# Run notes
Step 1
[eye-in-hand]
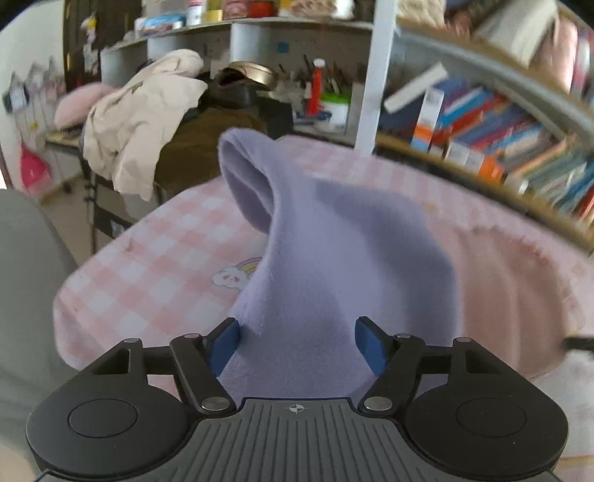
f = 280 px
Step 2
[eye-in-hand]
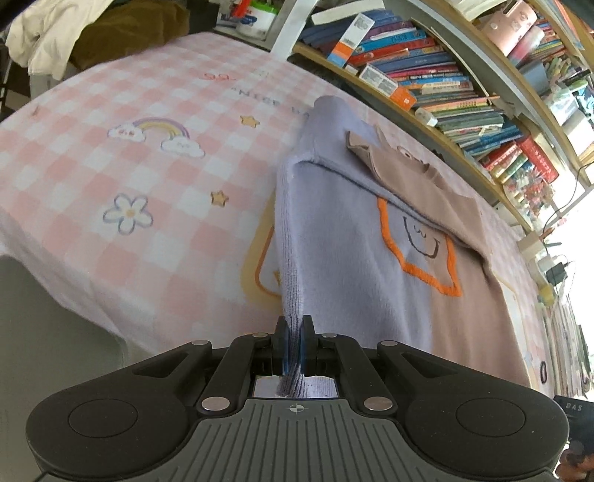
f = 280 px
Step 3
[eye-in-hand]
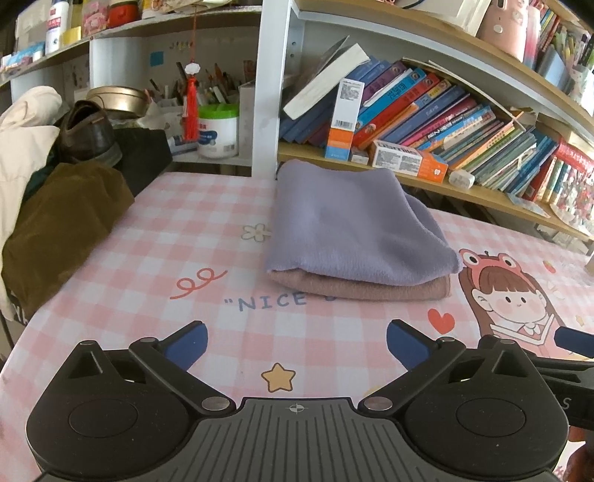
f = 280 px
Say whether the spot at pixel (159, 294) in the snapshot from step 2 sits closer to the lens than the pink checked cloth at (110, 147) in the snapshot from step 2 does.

Yes.

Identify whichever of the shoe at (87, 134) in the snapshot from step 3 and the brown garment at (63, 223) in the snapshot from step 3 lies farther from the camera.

The shoe.

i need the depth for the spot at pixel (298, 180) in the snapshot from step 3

Looks like 13.0 inches.

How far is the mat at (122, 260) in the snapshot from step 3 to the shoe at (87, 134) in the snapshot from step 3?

8.2 inches or so.

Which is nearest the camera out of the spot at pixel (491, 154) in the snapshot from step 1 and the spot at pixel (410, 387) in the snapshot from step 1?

Going with the spot at pixel (410, 387) in the snapshot from step 1.

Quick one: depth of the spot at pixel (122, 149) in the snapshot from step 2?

About 7.9 inches.

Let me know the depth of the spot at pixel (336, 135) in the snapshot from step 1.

Somewhere near 25.1 inches.

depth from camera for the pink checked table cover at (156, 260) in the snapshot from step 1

Maybe 10.8 inches.

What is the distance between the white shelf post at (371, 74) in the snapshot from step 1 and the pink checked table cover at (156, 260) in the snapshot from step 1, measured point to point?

Best guess: 20.2 inches.

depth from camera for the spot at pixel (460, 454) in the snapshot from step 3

Its depth is about 1.5 inches.

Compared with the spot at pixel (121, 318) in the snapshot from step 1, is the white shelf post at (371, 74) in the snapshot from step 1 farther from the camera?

Yes.

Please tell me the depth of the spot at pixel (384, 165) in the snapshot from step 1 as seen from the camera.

I'd say 20.8 inches.

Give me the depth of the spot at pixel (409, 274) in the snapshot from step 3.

Its depth is about 9.5 inches.

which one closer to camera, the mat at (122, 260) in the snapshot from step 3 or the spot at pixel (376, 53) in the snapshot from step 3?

It looks like the mat at (122, 260) in the snapshot from step 3 is nearer.

